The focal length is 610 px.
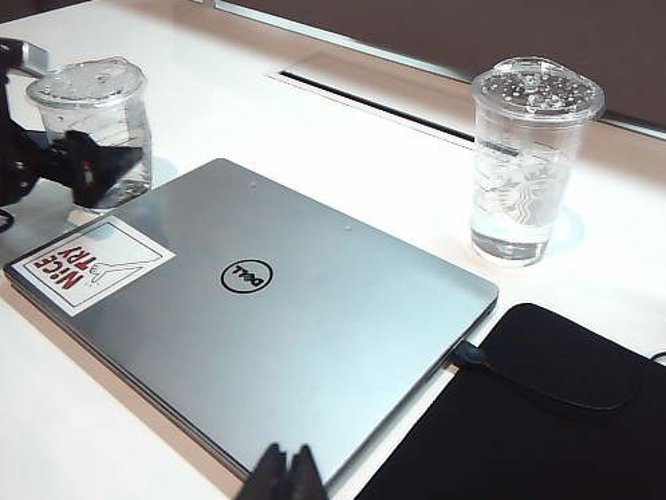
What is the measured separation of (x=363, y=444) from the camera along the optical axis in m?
0.364

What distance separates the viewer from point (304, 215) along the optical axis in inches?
21.33

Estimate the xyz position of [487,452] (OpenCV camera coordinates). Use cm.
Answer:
(9.2, 12.0, 36.5)

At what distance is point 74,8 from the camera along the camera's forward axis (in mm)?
1100

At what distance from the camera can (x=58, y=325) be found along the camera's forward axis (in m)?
0.463

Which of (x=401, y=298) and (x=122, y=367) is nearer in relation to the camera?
(x=122, y=367)

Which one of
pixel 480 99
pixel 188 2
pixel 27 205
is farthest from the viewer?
pixel 188 2

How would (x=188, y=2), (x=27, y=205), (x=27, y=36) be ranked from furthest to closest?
1. (x=188, y=2)
2. (x=27, y=36)
3. (x=27, y=205)

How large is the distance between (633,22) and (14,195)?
2.035ft

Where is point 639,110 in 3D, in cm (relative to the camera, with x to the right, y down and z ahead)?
(34.7, -15.8, 68.0)

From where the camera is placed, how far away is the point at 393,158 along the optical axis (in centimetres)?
65.9

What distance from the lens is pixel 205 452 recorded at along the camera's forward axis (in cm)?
37.5

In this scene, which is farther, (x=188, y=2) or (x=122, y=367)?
(x=188, y=2)

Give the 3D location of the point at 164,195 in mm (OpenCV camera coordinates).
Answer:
(-157, -51, 572)

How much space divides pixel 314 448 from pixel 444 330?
12.7cm

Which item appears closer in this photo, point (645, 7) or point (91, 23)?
point (645, 7)

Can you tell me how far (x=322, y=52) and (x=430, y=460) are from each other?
0.697m

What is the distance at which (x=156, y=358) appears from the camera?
415 mm

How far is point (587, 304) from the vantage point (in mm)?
474

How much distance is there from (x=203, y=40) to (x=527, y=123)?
68.3 cm

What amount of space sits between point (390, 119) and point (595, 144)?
0.235 m

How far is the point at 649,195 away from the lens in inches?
23.37

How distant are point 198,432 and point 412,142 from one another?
0.425 meters
